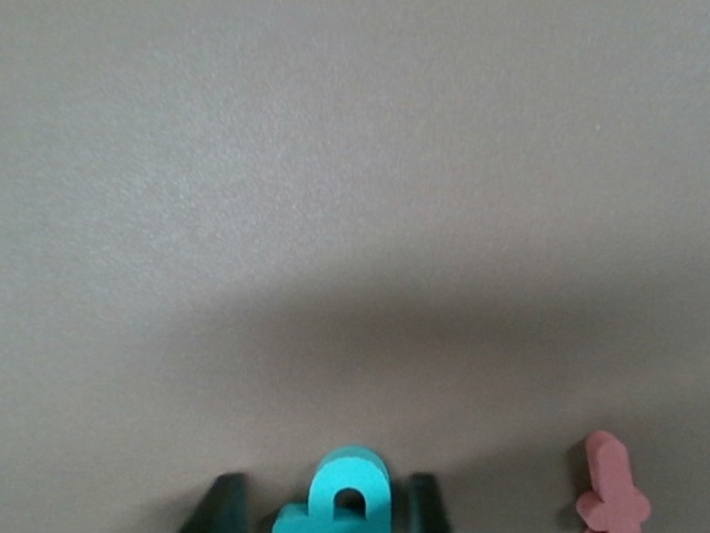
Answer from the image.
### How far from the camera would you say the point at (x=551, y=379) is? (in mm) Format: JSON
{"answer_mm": 153}

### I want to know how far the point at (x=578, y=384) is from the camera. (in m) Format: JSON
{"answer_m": 0.153}

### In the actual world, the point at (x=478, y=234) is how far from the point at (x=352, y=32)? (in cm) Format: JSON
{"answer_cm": 6.3}

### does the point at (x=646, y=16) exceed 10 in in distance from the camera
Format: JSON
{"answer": false}

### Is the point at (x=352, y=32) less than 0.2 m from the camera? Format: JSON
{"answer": true}

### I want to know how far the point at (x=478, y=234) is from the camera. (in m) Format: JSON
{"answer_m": 0.152}

